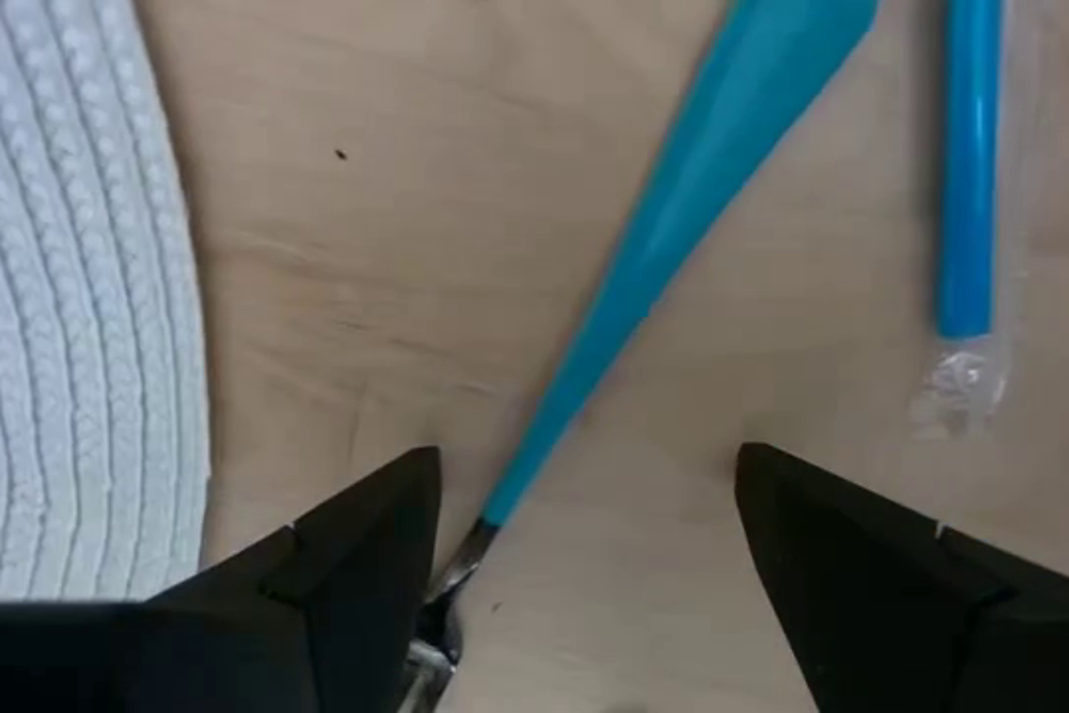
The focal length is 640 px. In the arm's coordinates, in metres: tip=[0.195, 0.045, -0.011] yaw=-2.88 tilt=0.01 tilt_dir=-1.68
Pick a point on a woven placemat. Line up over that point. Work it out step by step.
Woven placemat: pixel (24, 315)
Where the gripper would land: (582, 464)
Offset right in the image ≈ -0.090 m
Offset up in the image ≈ 0.026 m
Image right, in the arm's axes = (cos(yaw), sin(yaw)) = (cos(-2.88), sin(-2.88)) = (-0.966, -0.259)
Image up, in the arm's axes = (-sin(yaw), cos(yaw)) = (0.259, -0.966)
Move = offset right × image right + offset up × image up = -0.090 × (-0.966, -0.259) + 0.026 × (0.259, -0.966) = (0.094, -0.002) m
New position = tip + move = (0.195, 0.045) + (0.094, -0.002) = (0.289, 0.043) m
Length of the move = √(0.094² + (-0.002)²) = 0.094 m
Already lined up (within 0.02 m)? 0.094 ≥ 0.02, so no
